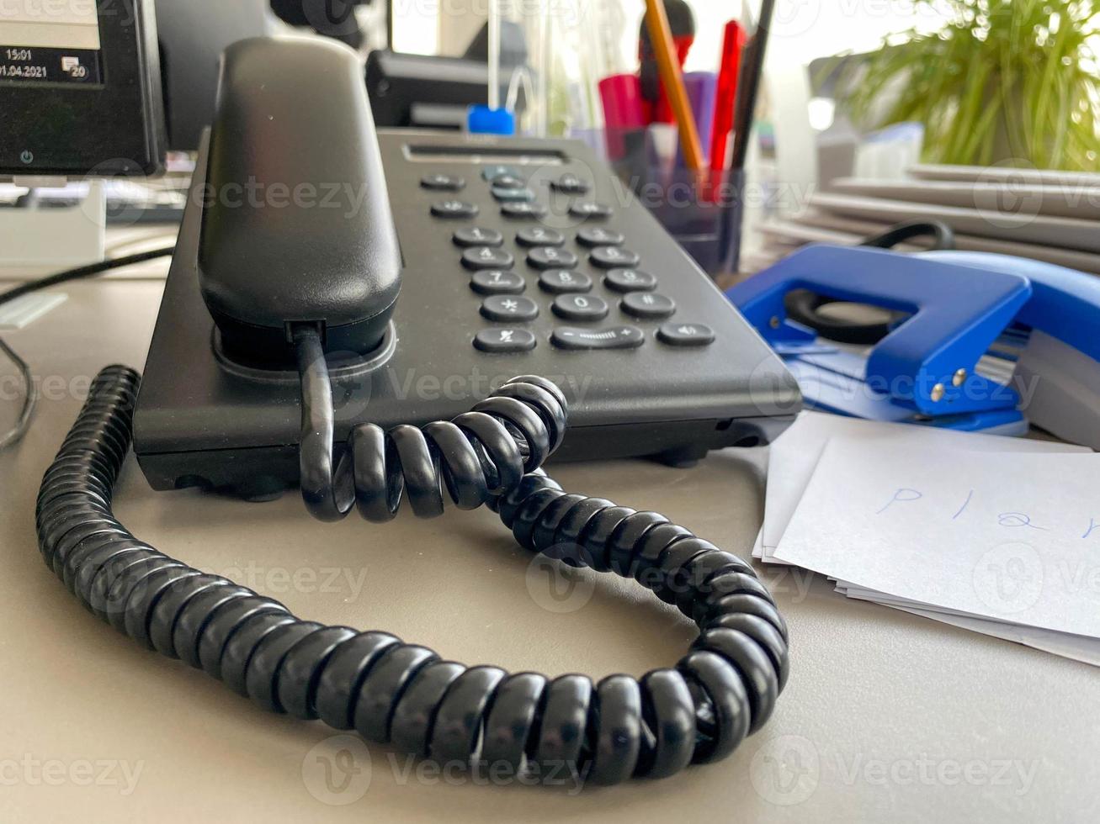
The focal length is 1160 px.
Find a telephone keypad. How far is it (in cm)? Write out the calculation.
Location: (558, 272)
Edges: (422, 183), (708, 344)
Size in the image = sqrt((708 - 422)^2 + (344 - 183)^2) = 328 px
Physical size ≈ 9.5 cm
Depth = focal length * physical size / size in the image = 1160 * 9.5 / 328 = 33.6 cm
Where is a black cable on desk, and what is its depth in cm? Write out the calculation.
Location: (417, 673)
Edges: (38, 508), (785, 678)
Size in the image = sqrt((785 - 38)^2 + (678 - 508)^2) = 766 px
Physical size ≈ 15.1 cm
Depth = focal length * physical size / size in the image = 1160 * 15.1 / 766 = 22.9 cm
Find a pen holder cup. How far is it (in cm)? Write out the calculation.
Location: (693, 208)
Edges: (622, 161), (739, 246)
Size in the image = sqrt((739 - 622)^2 + (246 - 161)^2) = 145 px
Physical size ≈ 6.5 cm
Depth = focal length * physical size / size in the image = 1160 * 6.5 / 145 = 52.0 cm
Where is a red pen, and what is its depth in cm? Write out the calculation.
Location: (726, 95)
Edges: (715, 180), (736, 21)
Size in the image = sqrt((736 - 715)^2 + (180 - 21)^2) = 160 px
Physical size ≈ 7.4 cm
Depth = focal length * physical size / size in the image = 1160 * 7.4 / 160 = 53.6 cm
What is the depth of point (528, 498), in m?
0.273
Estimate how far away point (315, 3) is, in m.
0.599
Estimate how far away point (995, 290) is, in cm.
35.2
